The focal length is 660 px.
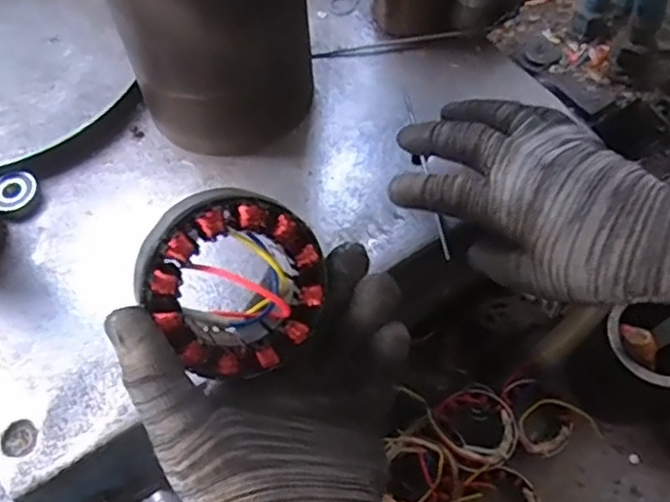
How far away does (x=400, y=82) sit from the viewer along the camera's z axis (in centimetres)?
52.8

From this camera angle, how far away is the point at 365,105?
517 mm

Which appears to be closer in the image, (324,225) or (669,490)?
(324,225)

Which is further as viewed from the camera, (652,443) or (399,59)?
(652,443)

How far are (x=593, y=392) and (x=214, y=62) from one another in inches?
24.76

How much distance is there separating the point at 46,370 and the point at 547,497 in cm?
60.0

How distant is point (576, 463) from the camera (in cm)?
80.1

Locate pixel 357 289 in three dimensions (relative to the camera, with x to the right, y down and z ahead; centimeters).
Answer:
(1.1, 1.9, 32.4)

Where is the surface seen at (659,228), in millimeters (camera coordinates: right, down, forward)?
(173, -12, 362)

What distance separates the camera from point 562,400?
803 mm

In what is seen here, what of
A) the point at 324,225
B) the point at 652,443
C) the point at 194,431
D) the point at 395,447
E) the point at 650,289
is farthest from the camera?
the point at 652,443

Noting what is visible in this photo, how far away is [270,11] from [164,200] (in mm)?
152

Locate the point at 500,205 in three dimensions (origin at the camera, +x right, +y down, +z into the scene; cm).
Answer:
(9.6, -2.6, 39.1)

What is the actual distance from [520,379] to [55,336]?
0.569 meters

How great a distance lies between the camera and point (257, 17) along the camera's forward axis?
1.394 ft

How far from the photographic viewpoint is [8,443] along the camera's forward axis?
1.287 feet

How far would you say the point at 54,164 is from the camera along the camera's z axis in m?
0.493

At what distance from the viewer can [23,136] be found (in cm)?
48.7

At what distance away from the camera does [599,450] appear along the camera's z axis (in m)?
0.813

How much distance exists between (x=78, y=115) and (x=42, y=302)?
147 millimetres

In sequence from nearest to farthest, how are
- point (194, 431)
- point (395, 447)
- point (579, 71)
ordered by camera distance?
point (194, 431) → point (579, 71) → point (395, 447)

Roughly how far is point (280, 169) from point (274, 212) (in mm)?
183

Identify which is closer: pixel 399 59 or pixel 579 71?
pixel 399 59
